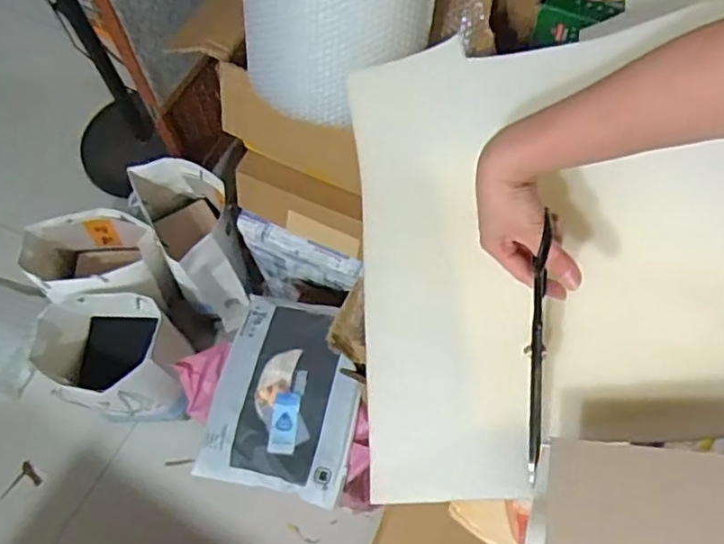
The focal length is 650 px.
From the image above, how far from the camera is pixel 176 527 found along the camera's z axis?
127.0cm

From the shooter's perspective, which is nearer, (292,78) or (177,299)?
(292,78)

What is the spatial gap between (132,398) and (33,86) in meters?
1.169

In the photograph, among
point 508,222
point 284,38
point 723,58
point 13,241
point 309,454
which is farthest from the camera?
point 13,241

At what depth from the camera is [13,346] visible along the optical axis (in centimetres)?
140.3

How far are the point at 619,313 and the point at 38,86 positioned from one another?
5.966 feet

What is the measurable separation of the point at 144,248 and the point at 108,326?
18.9 centimetres

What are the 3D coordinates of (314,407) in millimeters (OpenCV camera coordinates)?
(-75, 215, 1038)

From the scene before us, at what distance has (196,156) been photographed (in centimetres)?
152.2

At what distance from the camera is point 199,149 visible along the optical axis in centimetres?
151.1

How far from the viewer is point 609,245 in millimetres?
644

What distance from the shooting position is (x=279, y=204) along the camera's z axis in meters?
1.140

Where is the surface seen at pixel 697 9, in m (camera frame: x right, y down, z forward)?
(0.273, -0.213, 0.531)

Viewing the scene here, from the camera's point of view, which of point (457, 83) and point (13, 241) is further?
point (13, 241)

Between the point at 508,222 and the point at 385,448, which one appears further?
the point at 385,448

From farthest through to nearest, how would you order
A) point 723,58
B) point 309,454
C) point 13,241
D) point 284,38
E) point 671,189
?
point 13,241 > point 309,454 > point 284,38 > point 671,189 > point 723,58

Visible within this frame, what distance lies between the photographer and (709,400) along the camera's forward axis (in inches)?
22.74

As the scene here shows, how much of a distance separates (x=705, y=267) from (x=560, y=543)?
0.968ft

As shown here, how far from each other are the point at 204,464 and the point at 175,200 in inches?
22.95

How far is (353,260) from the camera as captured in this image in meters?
1.128

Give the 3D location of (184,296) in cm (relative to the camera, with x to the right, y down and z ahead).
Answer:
(-36.7, 5.1, 135.2)

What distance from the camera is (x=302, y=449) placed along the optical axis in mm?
1016

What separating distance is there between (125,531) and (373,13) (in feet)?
3.494
